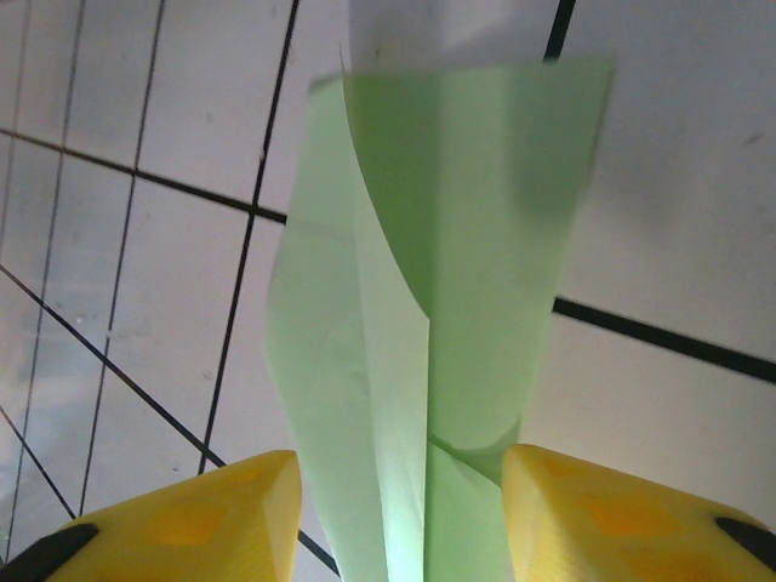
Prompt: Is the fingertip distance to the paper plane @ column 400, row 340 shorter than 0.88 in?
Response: nope

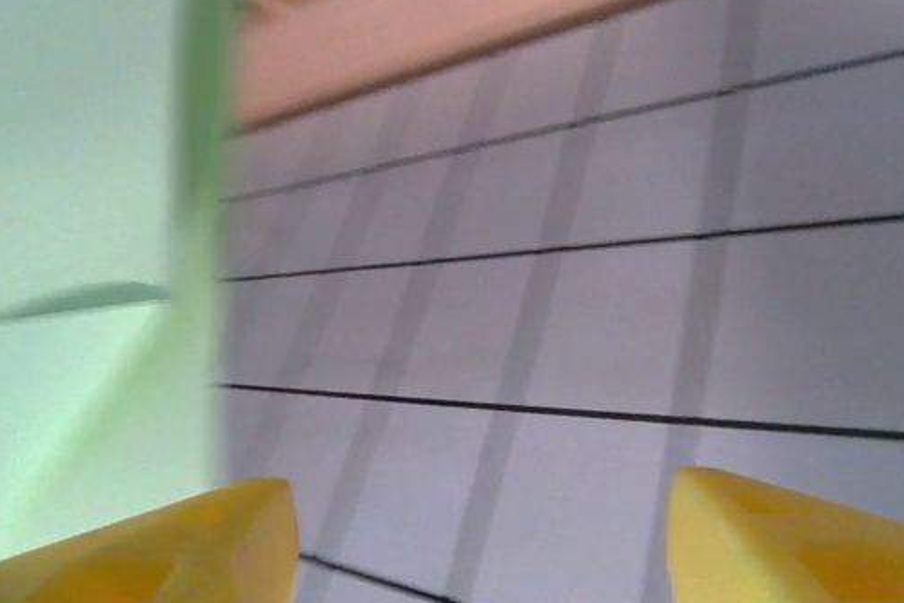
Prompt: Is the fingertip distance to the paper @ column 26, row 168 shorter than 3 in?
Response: nope

